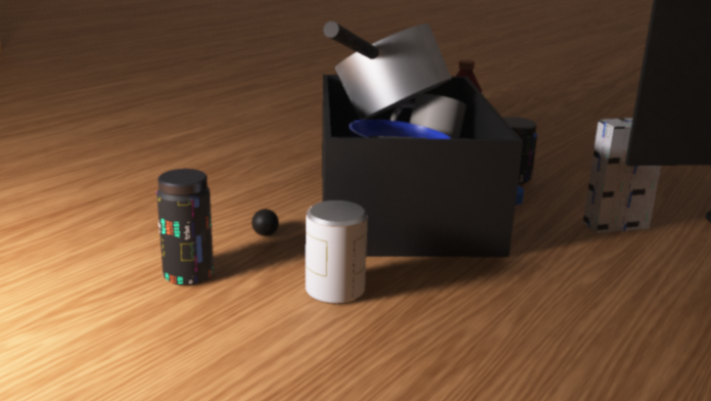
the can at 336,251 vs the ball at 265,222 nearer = can
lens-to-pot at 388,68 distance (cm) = 112.2
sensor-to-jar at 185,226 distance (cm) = 88.8
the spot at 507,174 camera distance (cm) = 98.0
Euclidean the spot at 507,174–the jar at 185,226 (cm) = 42.6
